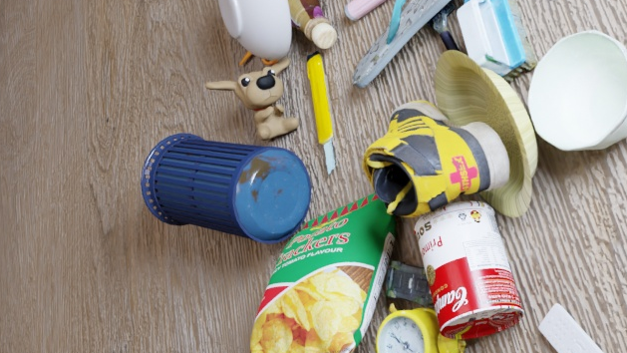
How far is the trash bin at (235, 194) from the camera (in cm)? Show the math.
Edges: (141, 171), (309, 205)
True size ~ 24.1 cm
Size in the image = sqrt((309 - 141)**2 + (205 - 171)**2) = 171 px
Focal length ~ 910 px
Depth = focal length * true size / size in the image = 910 * 24.1 / 171 = 128.3 cm
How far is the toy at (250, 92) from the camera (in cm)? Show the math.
Edges: (205, 86), (290, 61)
True size ~ 12.7 cm
Size in the image = sqrt((290 - 205)**2 + (86 - 61)**2) = 89 px
Depth = focal length * true size / size in the image = 910 * 12.7 / 89 = 129.9 cm
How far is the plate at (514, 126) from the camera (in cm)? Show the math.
Edges: (445, 51), (525, 213)
True size ~ 18.7 cm
Size in the image = sqrt((525 - 445)**2 + (213 - 51)**2) = 181 px
Depth = focal length * true size / size in the image = 910 * 18.7 / 181 = 94.0 cm
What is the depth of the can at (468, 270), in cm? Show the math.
Edges: (452, 202), (488, 335)
True size ~ 14.1 cm
Size in the image = sqrt((488 - 452)**2 + (335 - 202)**2) = 138 px
Depth = focal length * true size / size in the image = 910 * 14.1 / 138 = 93.0 cm
